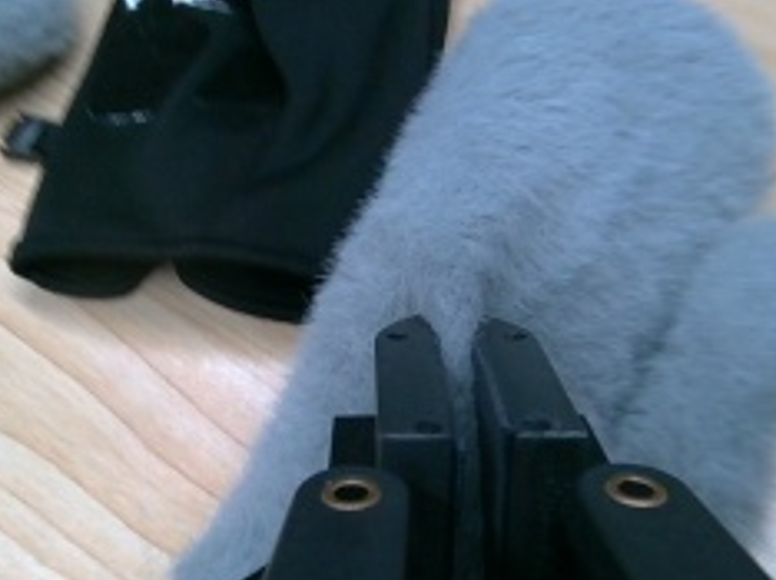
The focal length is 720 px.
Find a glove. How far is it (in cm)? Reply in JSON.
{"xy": [495, 243], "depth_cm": 13.7}
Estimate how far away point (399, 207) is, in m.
0.147
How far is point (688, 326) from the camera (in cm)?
14.8
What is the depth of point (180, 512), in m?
0.144
